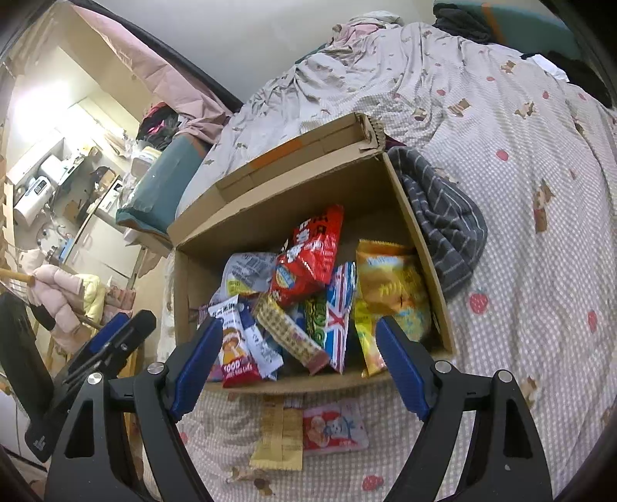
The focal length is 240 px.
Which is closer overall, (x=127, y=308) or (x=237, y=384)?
(x=237, y=384)

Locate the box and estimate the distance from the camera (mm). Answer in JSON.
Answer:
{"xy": [289, 193], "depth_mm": 234}

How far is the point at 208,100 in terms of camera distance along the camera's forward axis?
0.877m

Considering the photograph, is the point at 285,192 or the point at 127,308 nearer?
the point at 285,192

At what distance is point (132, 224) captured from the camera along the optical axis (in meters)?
0.502

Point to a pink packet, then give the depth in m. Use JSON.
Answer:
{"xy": [334, 427], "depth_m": 0.199}

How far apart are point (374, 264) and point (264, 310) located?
126 mm

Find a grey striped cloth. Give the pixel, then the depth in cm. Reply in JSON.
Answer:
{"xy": [444, 220], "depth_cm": 21.7}

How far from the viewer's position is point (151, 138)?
76.7 cm

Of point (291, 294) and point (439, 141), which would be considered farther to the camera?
point (439, 141)

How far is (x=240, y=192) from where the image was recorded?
1.392 ft

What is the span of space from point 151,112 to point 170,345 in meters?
1.059

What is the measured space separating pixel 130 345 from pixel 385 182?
272 mm

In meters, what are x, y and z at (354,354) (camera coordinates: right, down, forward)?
(0.052, 0.091, 0.206)

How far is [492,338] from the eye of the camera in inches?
6.36

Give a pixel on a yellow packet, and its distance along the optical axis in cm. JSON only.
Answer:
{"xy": [280, 436], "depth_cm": 19.4}

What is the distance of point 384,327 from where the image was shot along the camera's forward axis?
0.100 meters

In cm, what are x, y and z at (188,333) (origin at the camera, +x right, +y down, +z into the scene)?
(-14.0, 9.7, 26.7)

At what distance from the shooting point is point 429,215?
23.3 cm

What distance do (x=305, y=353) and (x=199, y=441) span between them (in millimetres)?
265

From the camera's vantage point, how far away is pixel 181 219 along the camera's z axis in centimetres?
32.4
